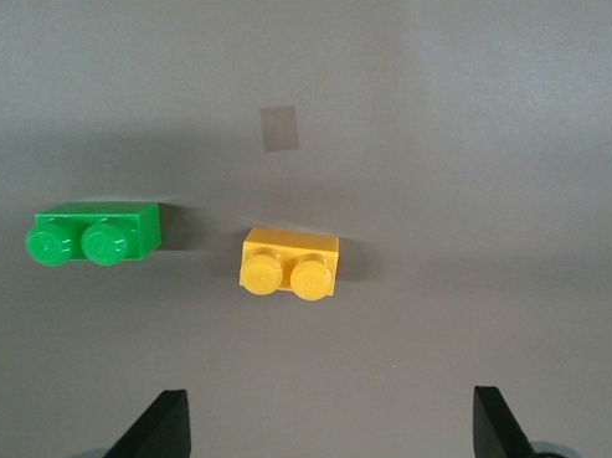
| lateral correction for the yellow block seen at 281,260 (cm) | 4.3 left |
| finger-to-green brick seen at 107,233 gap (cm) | 19.1 |
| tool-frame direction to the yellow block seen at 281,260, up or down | up |
